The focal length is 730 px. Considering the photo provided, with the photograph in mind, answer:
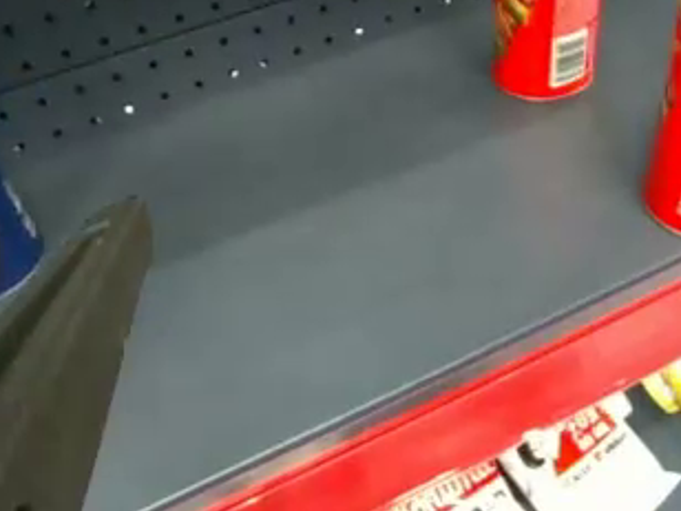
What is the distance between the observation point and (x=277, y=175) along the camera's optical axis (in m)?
0.442

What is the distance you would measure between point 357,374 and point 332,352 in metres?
0.018

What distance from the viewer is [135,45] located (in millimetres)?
486

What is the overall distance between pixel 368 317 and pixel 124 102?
26.3cm

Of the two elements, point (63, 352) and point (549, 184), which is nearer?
point (63, 352)

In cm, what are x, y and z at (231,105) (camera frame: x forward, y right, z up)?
(51.1, -7.6, 10.5)

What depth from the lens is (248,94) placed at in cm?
51.7

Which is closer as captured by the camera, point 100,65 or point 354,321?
point 354,321

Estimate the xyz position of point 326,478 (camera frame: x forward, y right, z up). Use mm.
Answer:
(296, -5, -93)

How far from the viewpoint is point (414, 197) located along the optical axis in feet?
1.330

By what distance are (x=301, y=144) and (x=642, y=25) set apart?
26.0 cm

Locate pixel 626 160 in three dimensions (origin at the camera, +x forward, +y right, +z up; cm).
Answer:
(39.6, 16.3, 5.3)

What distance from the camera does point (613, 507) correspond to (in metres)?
0.650

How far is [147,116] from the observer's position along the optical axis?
1.685 ft

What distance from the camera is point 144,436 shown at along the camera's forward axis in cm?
31.8

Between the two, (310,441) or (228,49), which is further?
(228,49)

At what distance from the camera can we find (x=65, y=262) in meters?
0.112

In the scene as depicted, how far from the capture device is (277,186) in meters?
0.433

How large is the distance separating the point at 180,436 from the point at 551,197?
226 mm

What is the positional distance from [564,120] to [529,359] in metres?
0.185

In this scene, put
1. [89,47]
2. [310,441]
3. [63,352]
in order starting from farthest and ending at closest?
1. [89,47]
2. [310,441]
3. [63,352]

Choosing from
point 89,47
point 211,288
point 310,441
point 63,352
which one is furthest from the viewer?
point 89,47

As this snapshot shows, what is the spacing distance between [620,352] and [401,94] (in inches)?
9.39
